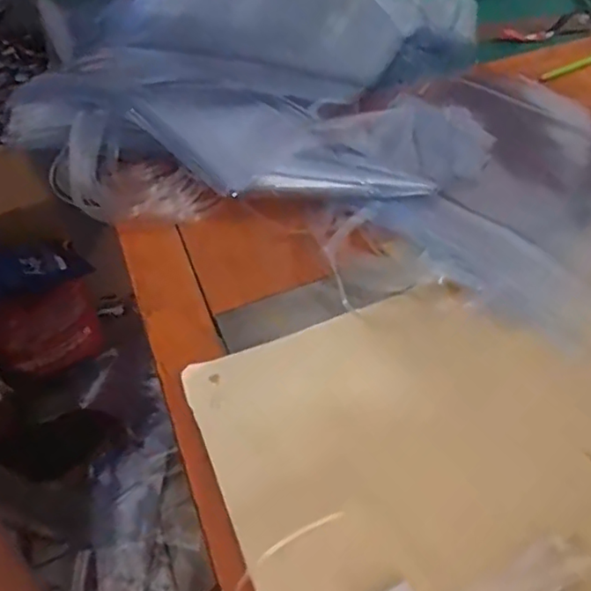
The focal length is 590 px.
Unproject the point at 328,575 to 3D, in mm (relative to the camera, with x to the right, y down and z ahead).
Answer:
(20, 155, 346)

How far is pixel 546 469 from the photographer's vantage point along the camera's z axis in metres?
0.408

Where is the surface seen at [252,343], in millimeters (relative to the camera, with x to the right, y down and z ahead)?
(-31, 35, 448)

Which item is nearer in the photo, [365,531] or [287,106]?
[365,531]

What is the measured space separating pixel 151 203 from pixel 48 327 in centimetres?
80.9

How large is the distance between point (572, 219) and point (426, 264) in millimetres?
156

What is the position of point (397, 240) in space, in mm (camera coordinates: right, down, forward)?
(87, -46, 493)

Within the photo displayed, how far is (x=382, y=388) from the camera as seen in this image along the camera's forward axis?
43.0cm

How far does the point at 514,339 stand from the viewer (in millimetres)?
430

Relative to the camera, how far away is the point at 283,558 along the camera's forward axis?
35.0 centimetres

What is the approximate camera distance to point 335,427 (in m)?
0.419

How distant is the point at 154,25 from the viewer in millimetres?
672

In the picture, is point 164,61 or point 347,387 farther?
point 164,61

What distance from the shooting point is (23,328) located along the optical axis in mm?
1184

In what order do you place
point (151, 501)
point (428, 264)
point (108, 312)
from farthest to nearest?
1. point (108, 312)
2. point (151, 501)
3. point (428, 264)

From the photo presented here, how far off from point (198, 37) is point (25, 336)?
0.756m

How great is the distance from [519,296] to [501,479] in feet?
0.437

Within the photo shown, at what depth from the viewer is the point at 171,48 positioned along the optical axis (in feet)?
2.115

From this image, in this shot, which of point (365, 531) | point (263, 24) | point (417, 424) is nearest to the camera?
point (365, 531)

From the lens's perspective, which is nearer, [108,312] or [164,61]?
[164,61]

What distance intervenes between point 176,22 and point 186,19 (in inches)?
0.48

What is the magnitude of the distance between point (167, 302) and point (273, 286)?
94 millimetres

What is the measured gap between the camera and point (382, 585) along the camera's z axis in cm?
34.3
